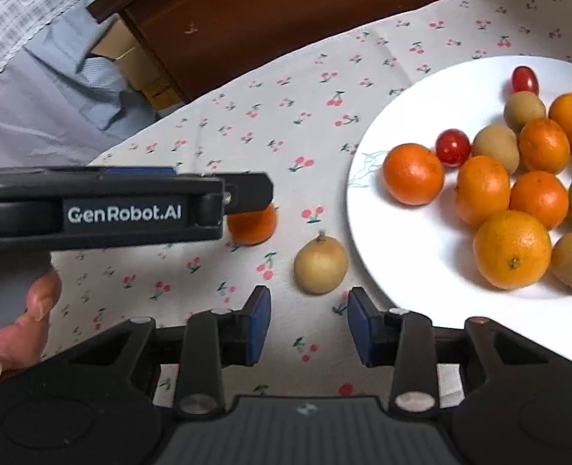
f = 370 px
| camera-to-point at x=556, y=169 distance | 147 mm |
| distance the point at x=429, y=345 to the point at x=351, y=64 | 282 mm |
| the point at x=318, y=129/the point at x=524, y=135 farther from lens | the point at x=318, y=129 |
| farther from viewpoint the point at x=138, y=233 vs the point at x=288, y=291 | the point at x=288, y=291 |
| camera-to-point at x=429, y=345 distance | 77 mm |
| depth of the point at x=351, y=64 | 298 mm |
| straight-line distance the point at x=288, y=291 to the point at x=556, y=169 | 159 mm |
